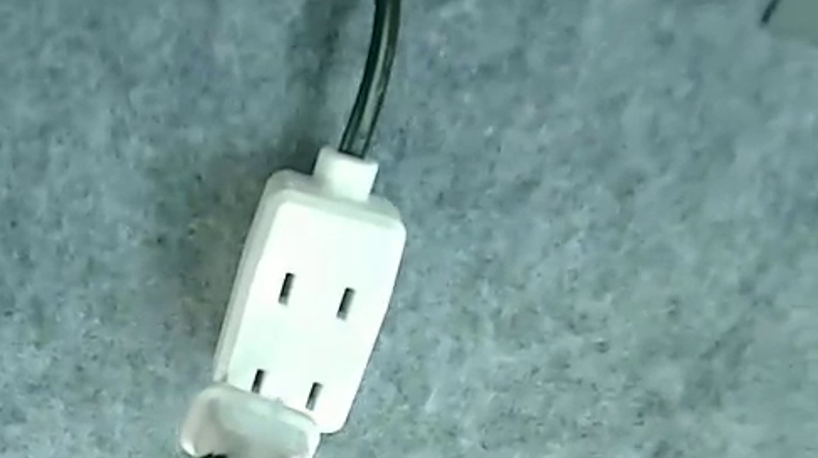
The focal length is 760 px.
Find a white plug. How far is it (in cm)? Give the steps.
Position in the image: (325, 247)
Endpoints: (241, 261), (384, 309)
Size in pixels = sqrt((384 - 241)^2 + (309 - 261)^2) = 151 px
Physical size: about 2.9 cm
Distance from the camera = focal length * physical size / size in pixels = 760 * 2.9 / 151 = 14.6 cm
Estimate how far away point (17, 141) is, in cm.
14.9
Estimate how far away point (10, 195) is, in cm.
15.3
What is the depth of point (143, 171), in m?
0.15
